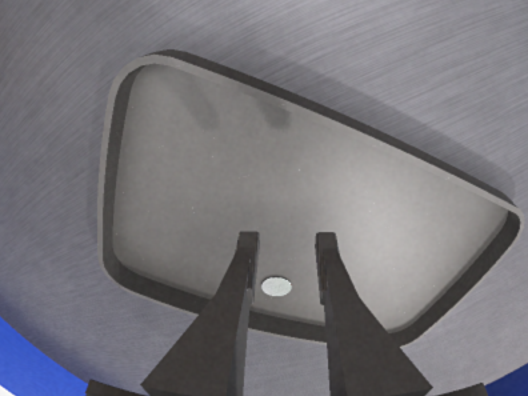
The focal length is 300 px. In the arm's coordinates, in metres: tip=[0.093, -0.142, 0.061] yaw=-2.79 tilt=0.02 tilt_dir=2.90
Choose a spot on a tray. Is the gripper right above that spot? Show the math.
Tray: at (286, 190)
Where the gripper would land: (286, 187)
Gap right in the picture ≈ 0.000 m
Gap up in the picture ≈ -0.001 m
Picture right, in the arm's axes = (cos(yaw), sin(yaw)) = (cos(-2.79), sin(-2.79)) = (-0.939, -0.344)
Picture up, in the arm's axes = (-sin(yaw), cos(yaw)) = (0.344, -0.939)
Move = gap right × picture right + gap up × picture up = 0.000 × (-0.939, -0.344) + (-0.001) × (0.344, -0.939) = (0.000, 0.001) m
New position = tip + move = (0.093, -0.142) + (0.000, 0.001) = (0.093, -0.141) m
Distance to move = √(0.000² + 0.001²) = 0.001 m
Lined up (within 0.02 m)? 0.001 < 0.02, so yes
